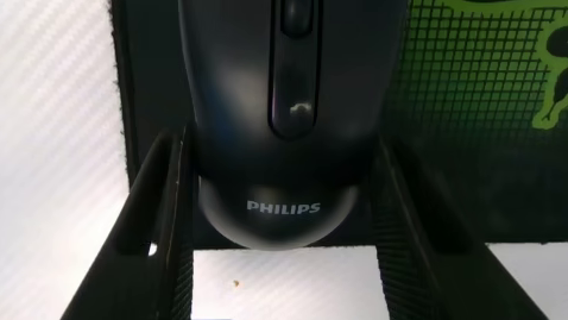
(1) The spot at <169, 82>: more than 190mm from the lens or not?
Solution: No.
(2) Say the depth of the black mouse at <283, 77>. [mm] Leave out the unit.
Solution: 91
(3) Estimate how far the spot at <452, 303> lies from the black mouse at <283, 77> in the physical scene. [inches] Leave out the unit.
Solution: 2.3
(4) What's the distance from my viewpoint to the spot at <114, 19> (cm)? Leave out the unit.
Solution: 12.0
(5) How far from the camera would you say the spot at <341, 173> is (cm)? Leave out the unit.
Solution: 10.6
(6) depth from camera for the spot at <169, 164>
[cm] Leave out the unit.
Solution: 10.0
